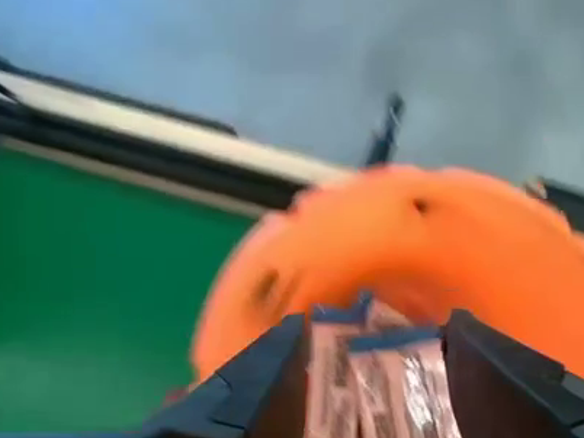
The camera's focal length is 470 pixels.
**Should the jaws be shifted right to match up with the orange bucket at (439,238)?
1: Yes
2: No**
1

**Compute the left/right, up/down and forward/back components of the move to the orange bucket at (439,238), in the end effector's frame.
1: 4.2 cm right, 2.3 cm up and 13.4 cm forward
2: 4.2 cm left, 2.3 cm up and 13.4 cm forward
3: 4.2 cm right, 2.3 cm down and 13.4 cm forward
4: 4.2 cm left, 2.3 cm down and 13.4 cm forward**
3

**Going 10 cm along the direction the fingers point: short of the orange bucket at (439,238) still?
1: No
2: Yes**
2

